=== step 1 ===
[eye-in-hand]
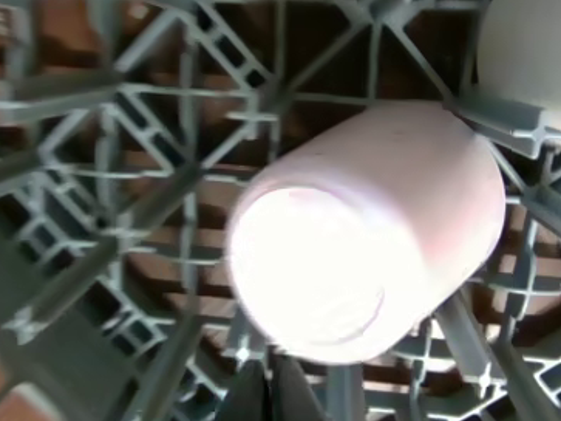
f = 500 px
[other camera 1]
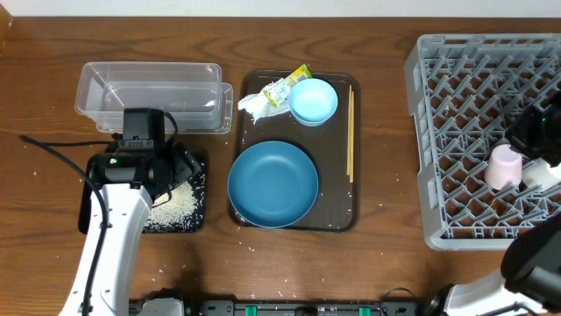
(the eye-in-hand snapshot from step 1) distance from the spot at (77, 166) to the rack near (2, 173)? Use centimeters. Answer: 3.4
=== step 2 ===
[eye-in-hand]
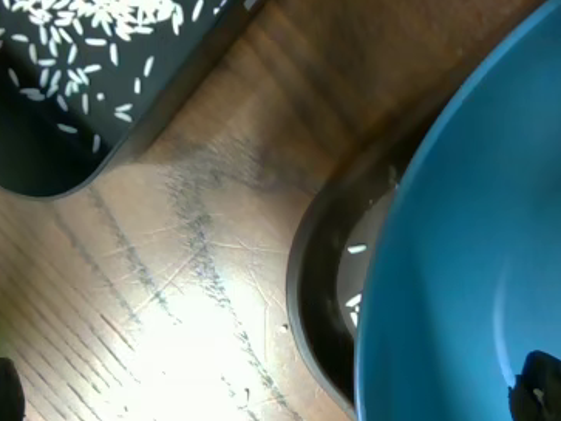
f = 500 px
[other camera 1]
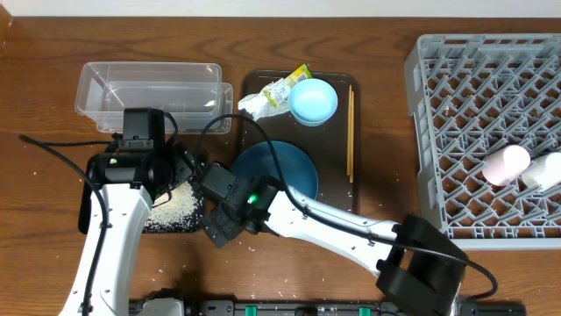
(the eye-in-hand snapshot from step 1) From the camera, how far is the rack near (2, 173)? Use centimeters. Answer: 19.8
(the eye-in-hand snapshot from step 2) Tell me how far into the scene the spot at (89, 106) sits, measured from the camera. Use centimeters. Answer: 17.0
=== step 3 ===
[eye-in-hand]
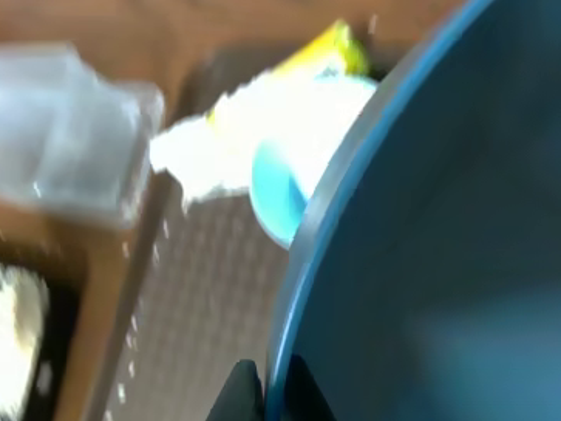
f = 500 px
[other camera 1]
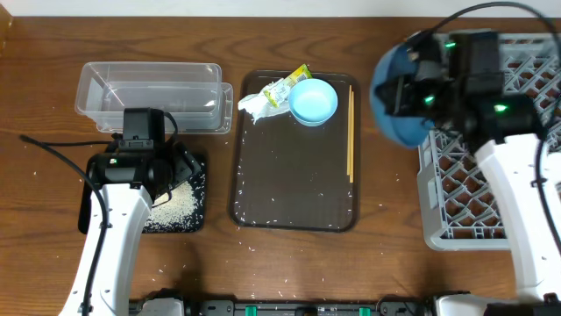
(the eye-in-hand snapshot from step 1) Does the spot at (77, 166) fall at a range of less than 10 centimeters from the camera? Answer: No
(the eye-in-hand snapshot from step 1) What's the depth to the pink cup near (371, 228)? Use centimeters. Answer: 11.4
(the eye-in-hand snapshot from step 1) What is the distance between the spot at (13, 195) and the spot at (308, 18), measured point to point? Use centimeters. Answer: 16.6
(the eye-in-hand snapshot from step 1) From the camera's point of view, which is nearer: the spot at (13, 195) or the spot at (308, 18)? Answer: spot at (308, 18)
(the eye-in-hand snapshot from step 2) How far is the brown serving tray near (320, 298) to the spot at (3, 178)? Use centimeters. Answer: 10.0
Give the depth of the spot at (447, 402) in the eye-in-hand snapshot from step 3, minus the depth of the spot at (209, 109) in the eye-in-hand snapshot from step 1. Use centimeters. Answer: -9.5
